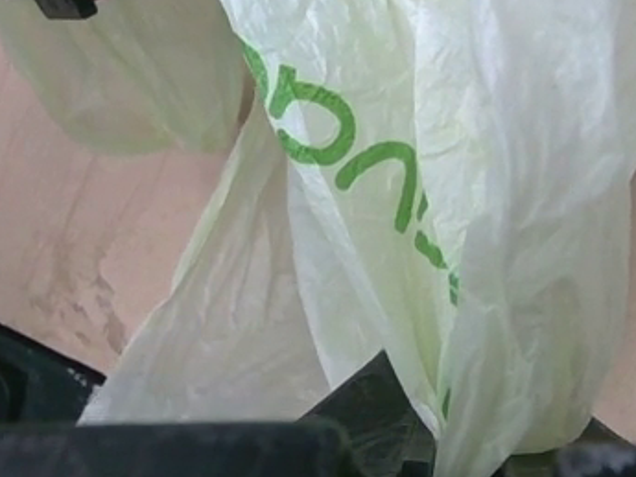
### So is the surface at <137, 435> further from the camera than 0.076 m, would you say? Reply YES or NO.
NO

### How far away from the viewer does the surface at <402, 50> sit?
Looks like 0.096 m.

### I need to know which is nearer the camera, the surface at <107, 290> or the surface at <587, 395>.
That would be the surface at <587, 395>.

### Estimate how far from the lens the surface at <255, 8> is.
That's 0.102 m.

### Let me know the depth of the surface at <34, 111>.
It's roughly 0.368 m from the lens.

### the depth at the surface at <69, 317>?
It's about 0.371 m away.

